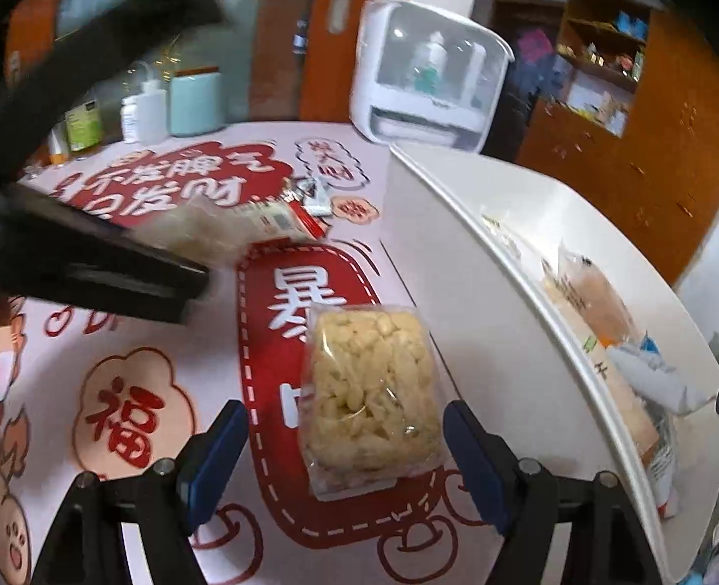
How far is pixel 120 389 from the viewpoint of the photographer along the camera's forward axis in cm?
12.6

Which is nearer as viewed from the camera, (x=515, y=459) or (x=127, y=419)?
(x=515, y=459)

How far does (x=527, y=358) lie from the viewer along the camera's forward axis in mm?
109

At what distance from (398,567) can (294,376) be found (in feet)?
0.371

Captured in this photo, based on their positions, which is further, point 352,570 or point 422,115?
point 422,115

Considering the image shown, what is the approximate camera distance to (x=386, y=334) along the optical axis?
0.500 ft

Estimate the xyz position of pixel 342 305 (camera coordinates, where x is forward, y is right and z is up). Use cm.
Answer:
(20.4, -1.2, -0.9)

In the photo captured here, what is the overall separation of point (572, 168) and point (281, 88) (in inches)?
69.46

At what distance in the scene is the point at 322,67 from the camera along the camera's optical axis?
20.64 inches

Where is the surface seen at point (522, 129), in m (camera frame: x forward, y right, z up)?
(2.240, 1.503, 1.541)

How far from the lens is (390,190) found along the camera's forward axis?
8.86 inches

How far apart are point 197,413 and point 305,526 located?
77mm

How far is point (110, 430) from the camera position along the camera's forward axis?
107 millimetres

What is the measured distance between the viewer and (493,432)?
13.3 centimetres

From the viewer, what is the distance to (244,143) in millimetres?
431

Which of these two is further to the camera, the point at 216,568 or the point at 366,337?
the point at 366,337

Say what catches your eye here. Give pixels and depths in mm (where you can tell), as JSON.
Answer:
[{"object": "white bin", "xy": [470, 288], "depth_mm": 146}, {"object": "clear-wrapped puffed-rice cake", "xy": [370, 392]}]

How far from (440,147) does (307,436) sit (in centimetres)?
23.8
